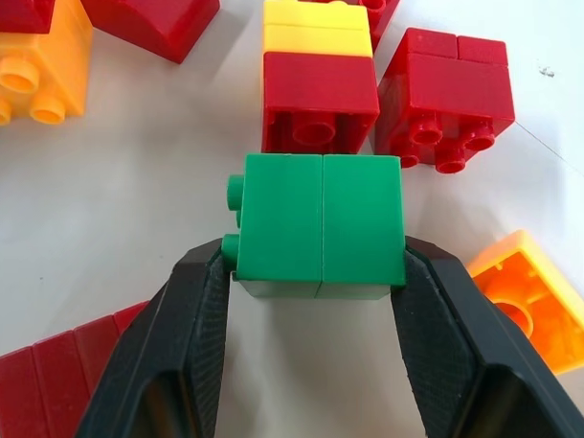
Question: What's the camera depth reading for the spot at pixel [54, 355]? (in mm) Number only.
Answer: 85

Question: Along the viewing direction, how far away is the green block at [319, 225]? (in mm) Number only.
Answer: 84

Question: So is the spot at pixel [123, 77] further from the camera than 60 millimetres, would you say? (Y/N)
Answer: Y

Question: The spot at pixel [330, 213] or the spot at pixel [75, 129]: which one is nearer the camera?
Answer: spot at pixel [330, 213]

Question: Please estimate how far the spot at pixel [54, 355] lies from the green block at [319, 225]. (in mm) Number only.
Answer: 67

